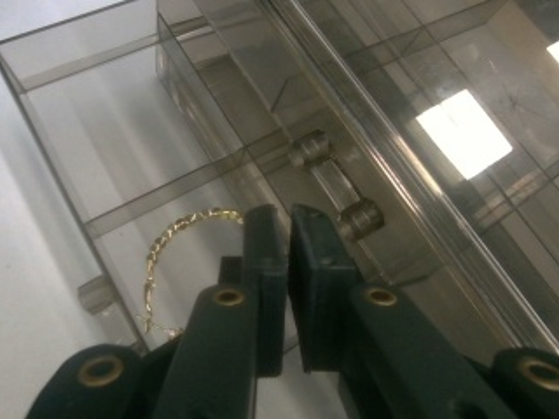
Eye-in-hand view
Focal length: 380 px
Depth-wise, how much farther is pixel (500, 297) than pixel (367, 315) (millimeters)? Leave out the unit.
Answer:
29
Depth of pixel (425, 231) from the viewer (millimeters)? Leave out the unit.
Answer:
101
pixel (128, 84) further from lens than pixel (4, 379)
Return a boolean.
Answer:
True
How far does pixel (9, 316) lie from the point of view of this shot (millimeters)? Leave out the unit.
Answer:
149
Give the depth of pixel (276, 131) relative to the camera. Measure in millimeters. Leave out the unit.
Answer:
137
